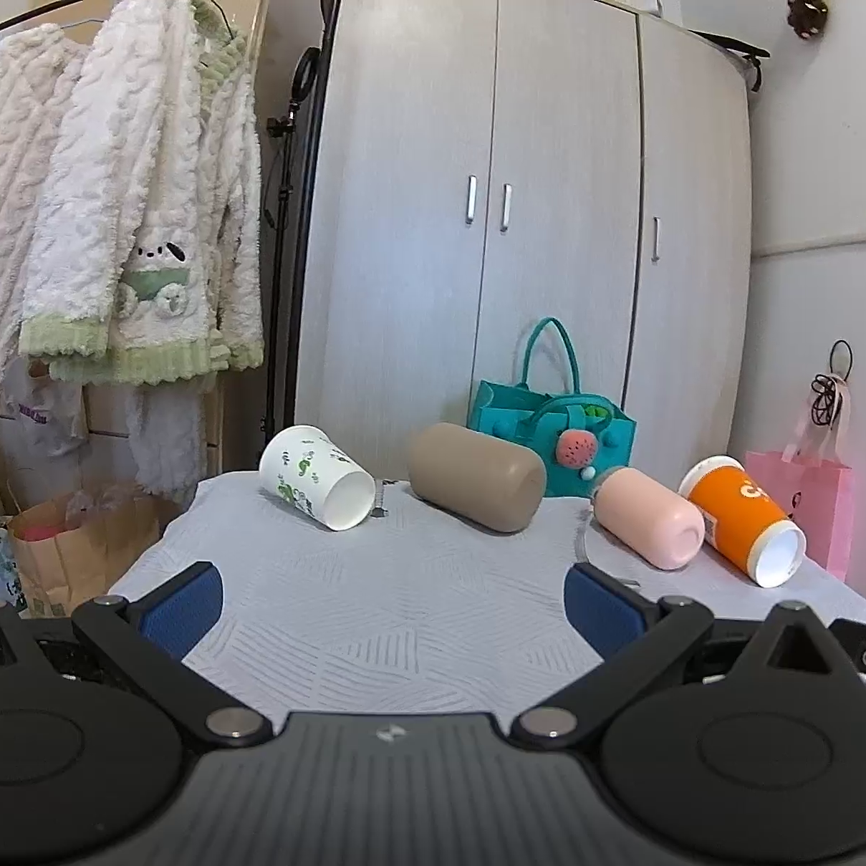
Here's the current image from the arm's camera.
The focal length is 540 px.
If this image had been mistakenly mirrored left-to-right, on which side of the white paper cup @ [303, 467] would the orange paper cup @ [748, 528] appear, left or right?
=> left
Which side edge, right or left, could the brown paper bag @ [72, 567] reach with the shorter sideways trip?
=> left
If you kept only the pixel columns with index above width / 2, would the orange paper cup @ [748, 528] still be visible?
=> yes
